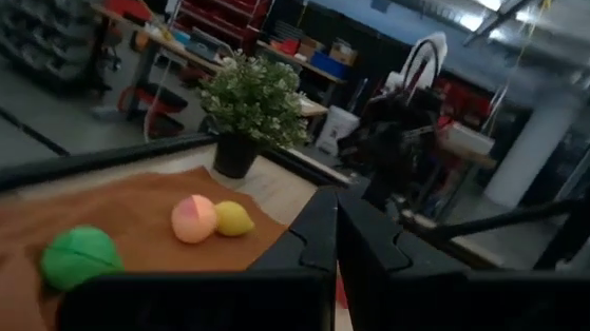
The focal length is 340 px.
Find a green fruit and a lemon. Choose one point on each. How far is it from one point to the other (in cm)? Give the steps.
Green fruit: at (80, 256), depth ≈ 26.3 cm
Lemon: at (234, 222), depth ≈ 43.3 cm
Gap across the image ≈ 8.6 cm
Depth gap = 43.3 − 26.3 = 17.0 cm
Straight-line distance = √(gap across the image² + depth gap²) = √(8.6² + 17.0²) = 19.1 cm
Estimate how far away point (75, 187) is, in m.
0.402
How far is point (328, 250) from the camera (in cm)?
6.7
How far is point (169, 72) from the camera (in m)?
3.565
